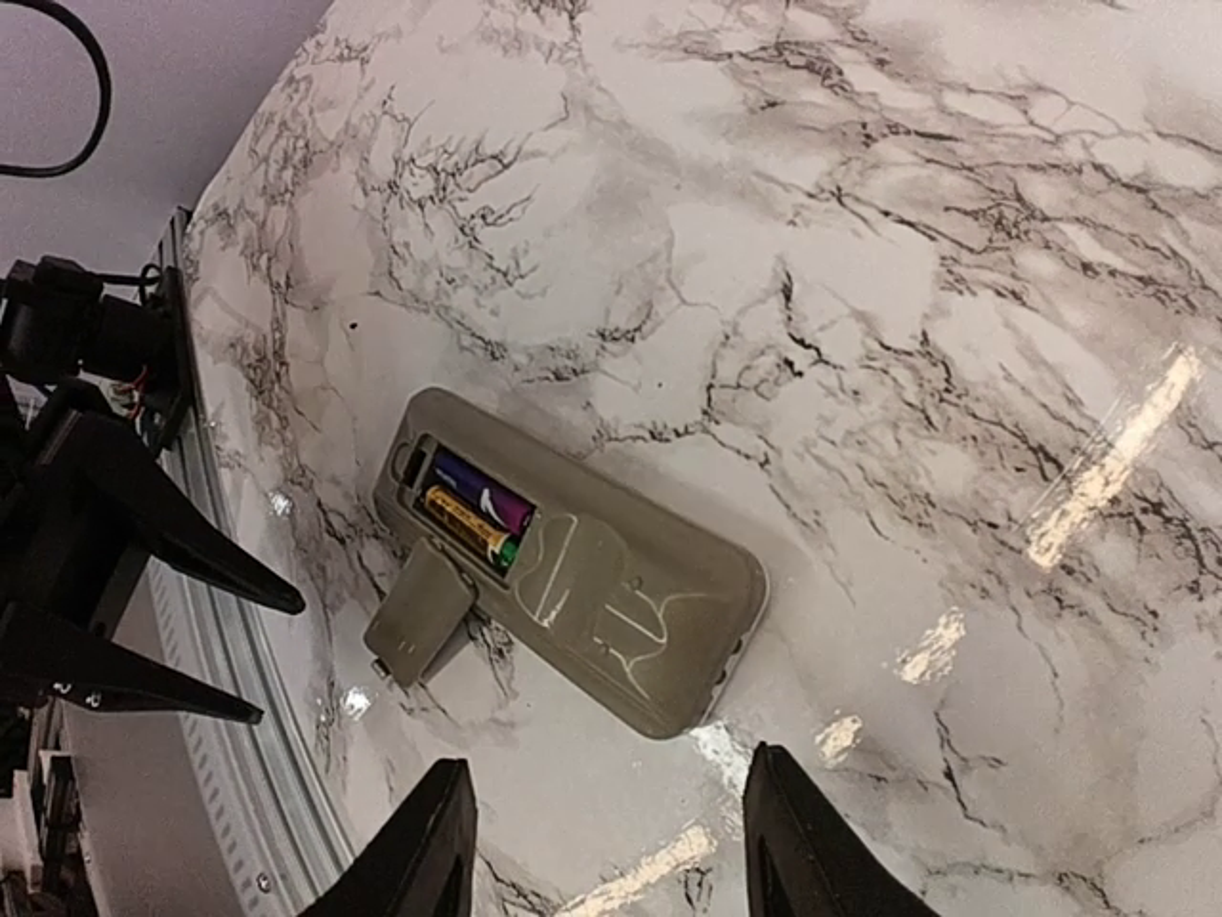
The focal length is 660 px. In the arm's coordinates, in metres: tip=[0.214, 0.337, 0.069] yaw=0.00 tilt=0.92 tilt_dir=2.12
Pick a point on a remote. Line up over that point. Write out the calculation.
Remote: pixel (611, 581)
Going straight down, the gripper lands at: (751, 731)
Error right in the picture ≈ -0.024 m
Error up in the picture ≈ 0.036 m
Picture right, in the arm's axes = (cos(yaw), sin(yaw)) = (cos(0.00), sin(0.00)) = (1.000, 0.000)
Picture up, in the arm's axes = (-sin(yaw), cos(yaw)) = (0.000, 1.000)
Move = error right × picture right + error up × picture up = -0.024 × (1.000, 0.000) + 0.036 × (0.000, 1.000) = (-0.024, 0.036) m
Goal = tip + move = (0.214, 0.337) + (-0.024, 0.036) = (0.190, 0.373) m
Length of the move = √((-0.024)² + 0.036²) = 0.043 m
Lined up before the move (within 0.02 m)? 0.043 ≥ 0.02, so no
